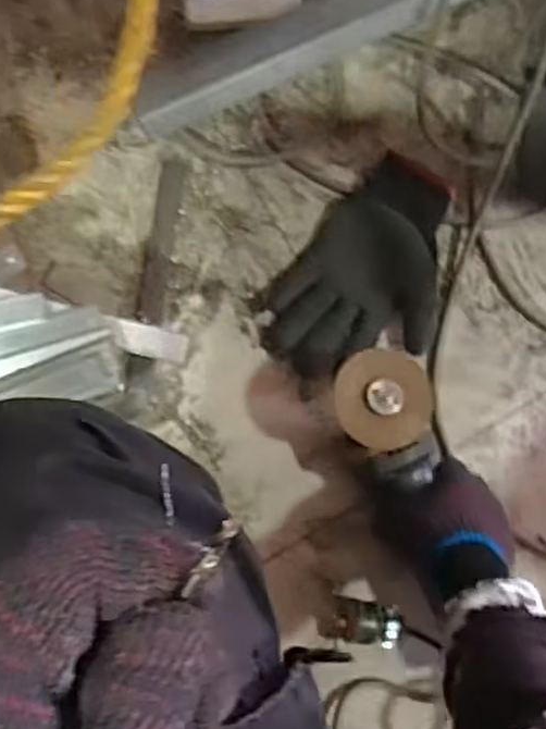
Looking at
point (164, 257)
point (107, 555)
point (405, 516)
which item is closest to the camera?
point (107, 555)

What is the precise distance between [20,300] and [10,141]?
0.196m

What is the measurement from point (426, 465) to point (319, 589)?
149 millimetres

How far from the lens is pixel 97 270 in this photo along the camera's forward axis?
29.82 inches

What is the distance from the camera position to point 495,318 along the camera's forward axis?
0.769 meters

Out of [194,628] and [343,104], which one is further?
[343,104]

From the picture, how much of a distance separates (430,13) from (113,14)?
33.8 cm

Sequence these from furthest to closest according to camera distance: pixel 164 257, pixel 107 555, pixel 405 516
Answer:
1. pixel 164 257
2. pixel 405 516
3. pixel 107 555

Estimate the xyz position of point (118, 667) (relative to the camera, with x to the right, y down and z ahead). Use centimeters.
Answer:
(-4.0, 7.8, 20.8)

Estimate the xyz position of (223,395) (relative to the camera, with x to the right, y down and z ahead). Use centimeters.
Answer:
(-4.6, 2.9, 75.0)

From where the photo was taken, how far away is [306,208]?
2.529ft

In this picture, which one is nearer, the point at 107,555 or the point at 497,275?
the point at 107,555

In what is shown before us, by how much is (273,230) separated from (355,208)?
0.083 m

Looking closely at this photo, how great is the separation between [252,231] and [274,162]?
71 mm

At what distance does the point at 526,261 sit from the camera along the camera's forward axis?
2.532 feet

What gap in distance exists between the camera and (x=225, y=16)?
74.5cm

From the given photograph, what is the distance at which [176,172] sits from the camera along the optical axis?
2.530 feet

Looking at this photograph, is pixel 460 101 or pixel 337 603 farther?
pixel 460 101

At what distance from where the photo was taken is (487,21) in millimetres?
799

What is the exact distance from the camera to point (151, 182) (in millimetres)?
770

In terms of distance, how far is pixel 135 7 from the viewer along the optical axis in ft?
0.679

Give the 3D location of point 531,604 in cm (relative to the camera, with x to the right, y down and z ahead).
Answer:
(17.0, 15.8, 52.8)

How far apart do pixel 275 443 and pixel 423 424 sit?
14.6 cm
